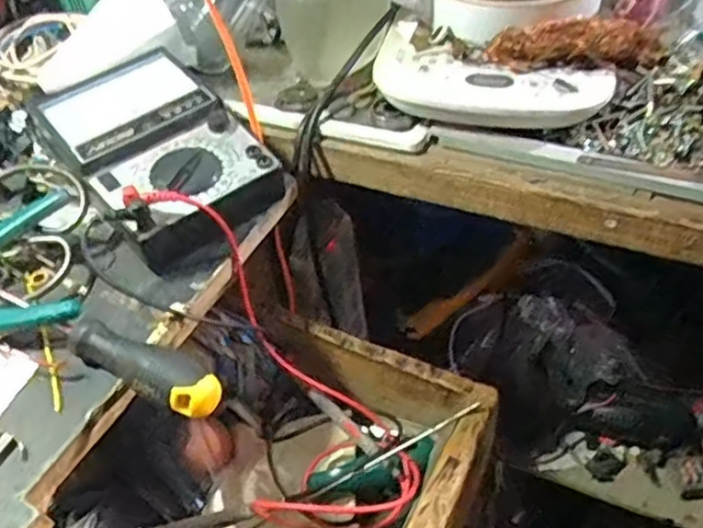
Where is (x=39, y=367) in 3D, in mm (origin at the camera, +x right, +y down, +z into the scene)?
(-180, 60, 410)

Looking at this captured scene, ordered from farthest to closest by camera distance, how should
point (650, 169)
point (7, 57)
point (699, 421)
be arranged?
point (699, 421) > point (7, 57) > point (650, 169)

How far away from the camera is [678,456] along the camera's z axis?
729mm

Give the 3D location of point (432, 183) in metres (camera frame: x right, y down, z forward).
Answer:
(0.057, -0.057, 0.504)

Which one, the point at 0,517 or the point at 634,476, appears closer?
the point at 0,517

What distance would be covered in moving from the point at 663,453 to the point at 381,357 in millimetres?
400

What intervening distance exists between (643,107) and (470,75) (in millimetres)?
119

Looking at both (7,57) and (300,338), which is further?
(7,57)

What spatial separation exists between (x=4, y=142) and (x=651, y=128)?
46.9 cm

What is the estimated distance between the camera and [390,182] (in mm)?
523

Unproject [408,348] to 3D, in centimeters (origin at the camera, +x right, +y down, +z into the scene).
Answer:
(6.8, 10.0, 85.0)

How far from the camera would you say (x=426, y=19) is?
539 mm

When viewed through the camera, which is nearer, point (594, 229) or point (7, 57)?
point (594, 229)

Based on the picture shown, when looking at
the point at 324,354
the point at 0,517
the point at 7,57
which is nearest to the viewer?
the point at 0,517

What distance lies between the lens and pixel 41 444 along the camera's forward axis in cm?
37.8

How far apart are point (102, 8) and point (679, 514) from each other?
706 mm

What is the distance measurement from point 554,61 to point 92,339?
0.358 meters

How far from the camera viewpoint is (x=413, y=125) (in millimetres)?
514

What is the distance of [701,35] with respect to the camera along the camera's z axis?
0.496 meters

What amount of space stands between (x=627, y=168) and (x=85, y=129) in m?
0.402

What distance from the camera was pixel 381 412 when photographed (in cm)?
54.2

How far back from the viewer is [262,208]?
1.575 feet

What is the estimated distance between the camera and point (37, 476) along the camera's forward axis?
367 millimetres
